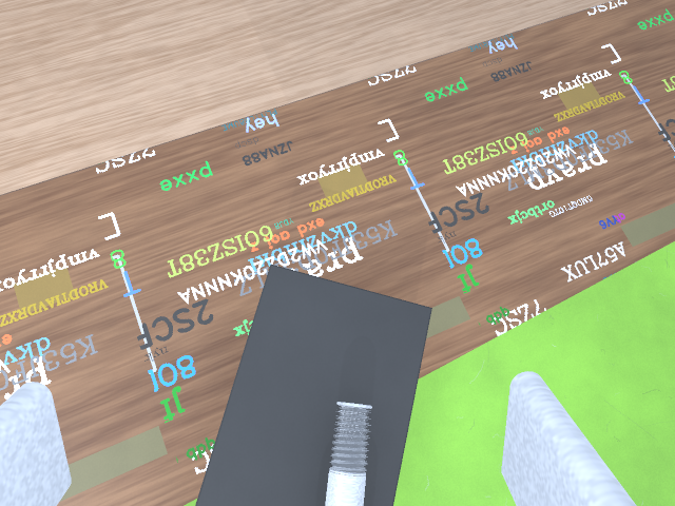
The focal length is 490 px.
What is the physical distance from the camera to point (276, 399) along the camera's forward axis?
0.22m

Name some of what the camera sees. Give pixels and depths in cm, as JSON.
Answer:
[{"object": "box", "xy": [302, 387], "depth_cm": 22.2}, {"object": "bolt", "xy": [348, 458], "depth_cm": 19.7}]

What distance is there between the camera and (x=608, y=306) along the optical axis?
29.2 centimetres

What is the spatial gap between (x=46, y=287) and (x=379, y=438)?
7.67 inches

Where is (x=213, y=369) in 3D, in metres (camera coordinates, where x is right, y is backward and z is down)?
(-0.067, -0.261, 0.063)

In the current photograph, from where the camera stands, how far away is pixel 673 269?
11.92 inches

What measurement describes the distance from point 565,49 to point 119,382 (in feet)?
1.19

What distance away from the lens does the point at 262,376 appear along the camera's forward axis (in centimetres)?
22.2

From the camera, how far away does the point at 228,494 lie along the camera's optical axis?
20.7cm

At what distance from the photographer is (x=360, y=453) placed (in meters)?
0.20

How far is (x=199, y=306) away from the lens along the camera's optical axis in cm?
27.0

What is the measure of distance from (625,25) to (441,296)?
25.6 centimetres

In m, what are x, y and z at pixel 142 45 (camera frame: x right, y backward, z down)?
(-0.450, -1.124, -0.480)

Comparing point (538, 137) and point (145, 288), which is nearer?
point (145, 288)

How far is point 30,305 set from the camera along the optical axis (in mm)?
262

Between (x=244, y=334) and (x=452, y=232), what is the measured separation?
138 mm

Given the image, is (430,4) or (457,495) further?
(430,4)

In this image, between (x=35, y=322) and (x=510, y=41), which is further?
(x=510, y=41)
